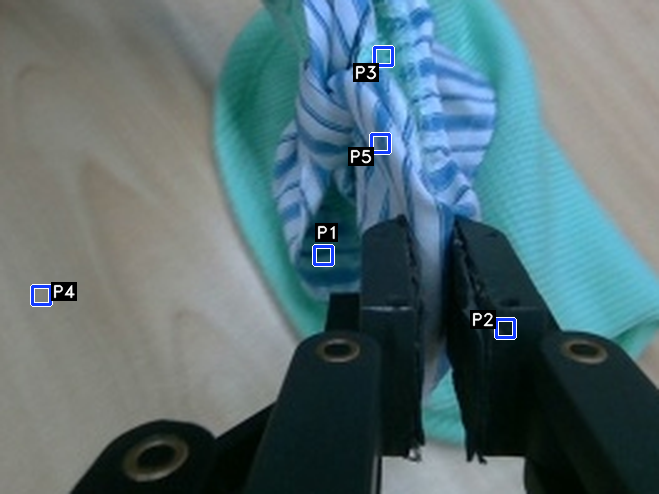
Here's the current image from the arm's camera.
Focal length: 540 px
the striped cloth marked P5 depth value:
9.5 cm
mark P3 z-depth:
11.1 cm
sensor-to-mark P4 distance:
16.0 cm
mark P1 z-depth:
15.5 cm
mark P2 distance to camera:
7.1 cm
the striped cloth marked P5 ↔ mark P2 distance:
4.0 cm
